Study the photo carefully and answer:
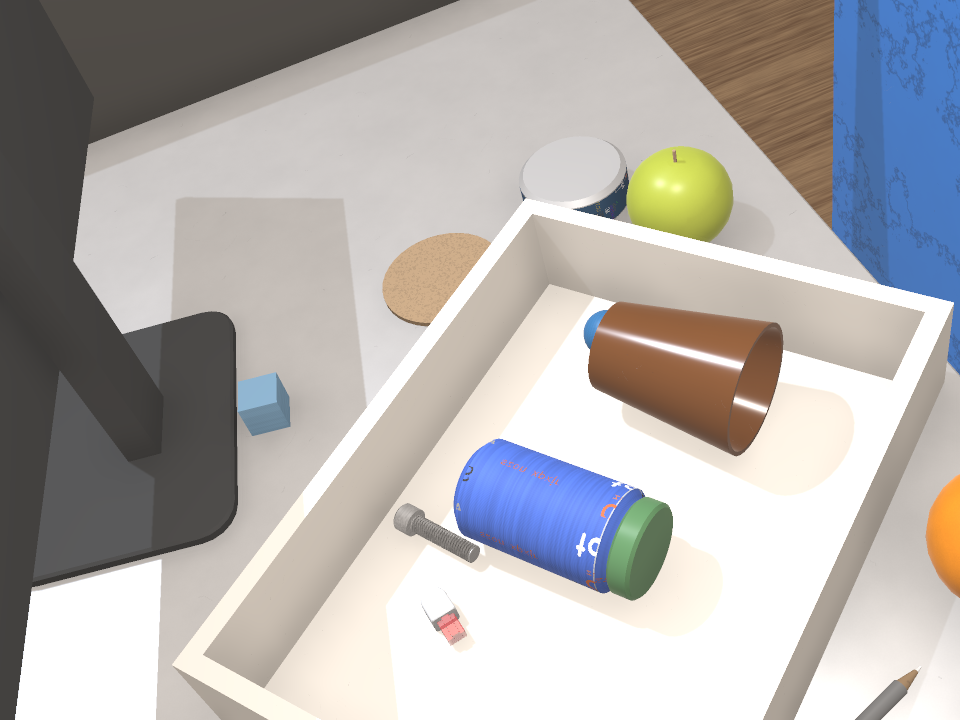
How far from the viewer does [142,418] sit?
828 millimetres

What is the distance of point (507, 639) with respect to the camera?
69.8 centimetres

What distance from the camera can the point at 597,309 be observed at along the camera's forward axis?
856 millimetres

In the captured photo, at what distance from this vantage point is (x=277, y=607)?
2.298 feet

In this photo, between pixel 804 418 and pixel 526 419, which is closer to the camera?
pixel 804 418

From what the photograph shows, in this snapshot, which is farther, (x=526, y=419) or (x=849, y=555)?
(x=526, y=419)

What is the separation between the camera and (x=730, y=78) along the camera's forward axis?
7.039 ft

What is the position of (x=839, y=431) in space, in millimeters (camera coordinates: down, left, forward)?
(45, -228, 743)

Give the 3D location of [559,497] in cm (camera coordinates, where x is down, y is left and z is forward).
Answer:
(8.0, -4.6, 67.8)

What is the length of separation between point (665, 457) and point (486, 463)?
128mm

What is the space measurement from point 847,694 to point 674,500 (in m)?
0.157

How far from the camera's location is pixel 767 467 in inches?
29.02

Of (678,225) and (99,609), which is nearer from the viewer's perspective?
(99,609)

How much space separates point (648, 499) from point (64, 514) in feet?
1.380

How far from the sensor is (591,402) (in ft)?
2.629

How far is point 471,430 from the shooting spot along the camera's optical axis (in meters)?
0.808

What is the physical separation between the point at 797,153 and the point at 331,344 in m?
1.305
